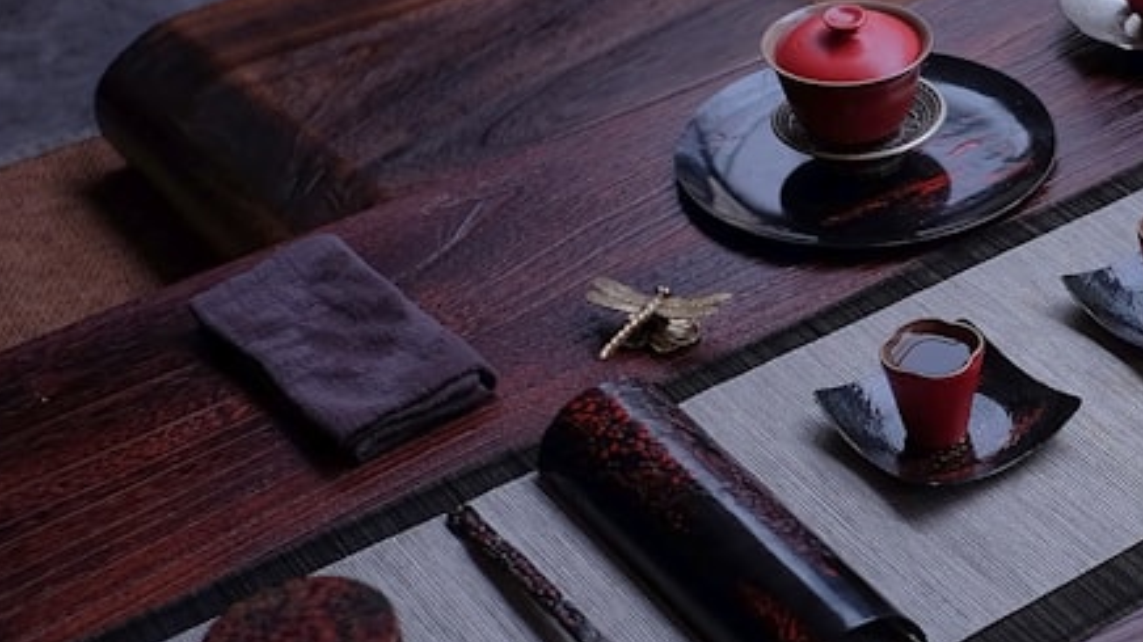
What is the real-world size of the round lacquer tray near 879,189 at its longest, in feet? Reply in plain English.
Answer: 0.6 feet or so.
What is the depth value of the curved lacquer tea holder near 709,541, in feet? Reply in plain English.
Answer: Depth: 4.6 feet.
